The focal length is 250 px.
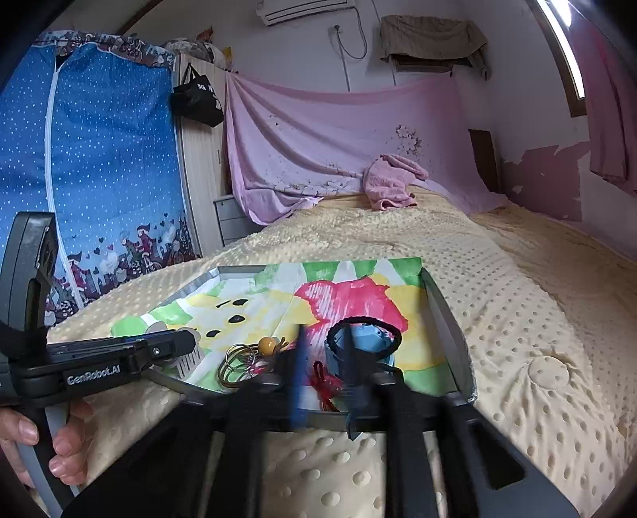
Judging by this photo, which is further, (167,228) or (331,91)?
(331,91)

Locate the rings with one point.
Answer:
(239, 362)

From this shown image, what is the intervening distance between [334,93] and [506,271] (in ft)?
5.43

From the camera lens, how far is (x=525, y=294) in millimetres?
255

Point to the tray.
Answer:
(446,319)

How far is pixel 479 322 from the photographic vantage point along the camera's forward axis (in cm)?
23.7

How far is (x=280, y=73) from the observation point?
1419 mm

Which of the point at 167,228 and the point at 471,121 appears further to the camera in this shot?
the point at 471,121

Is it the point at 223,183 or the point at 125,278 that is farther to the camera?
the point at 223,183

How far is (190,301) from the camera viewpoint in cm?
33.7

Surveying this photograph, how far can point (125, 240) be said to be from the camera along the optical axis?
2.459 feet

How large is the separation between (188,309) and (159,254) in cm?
81.9

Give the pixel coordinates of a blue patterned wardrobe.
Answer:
[107,159]

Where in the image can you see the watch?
(364, 345)

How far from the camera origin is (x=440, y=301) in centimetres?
24.7

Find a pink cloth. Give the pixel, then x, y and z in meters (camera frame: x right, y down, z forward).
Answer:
(391, 187), at (0.332, -0.375, 1.061)

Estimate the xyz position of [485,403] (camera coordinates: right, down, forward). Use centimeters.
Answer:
(13.2, 10.7, 13.9)

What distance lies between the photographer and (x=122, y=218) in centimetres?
73.0

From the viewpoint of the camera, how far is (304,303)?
0.33 meters

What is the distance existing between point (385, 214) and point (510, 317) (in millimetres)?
668

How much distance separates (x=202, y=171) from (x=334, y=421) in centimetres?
154.1

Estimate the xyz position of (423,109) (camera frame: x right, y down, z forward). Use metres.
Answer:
(0.704, -1.088, 1.306)

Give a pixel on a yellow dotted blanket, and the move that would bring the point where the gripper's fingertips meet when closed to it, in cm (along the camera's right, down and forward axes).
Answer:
(518,303), offset (26.0, 1.0, 11.4)
